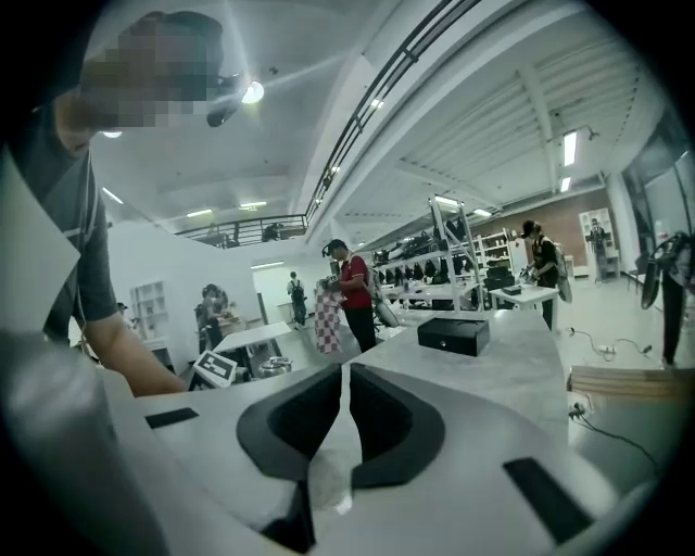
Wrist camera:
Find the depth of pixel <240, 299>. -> approx. 3.13 metres
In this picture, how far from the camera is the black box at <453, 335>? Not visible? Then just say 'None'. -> approx. 0.49 metres
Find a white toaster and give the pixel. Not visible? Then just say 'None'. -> None
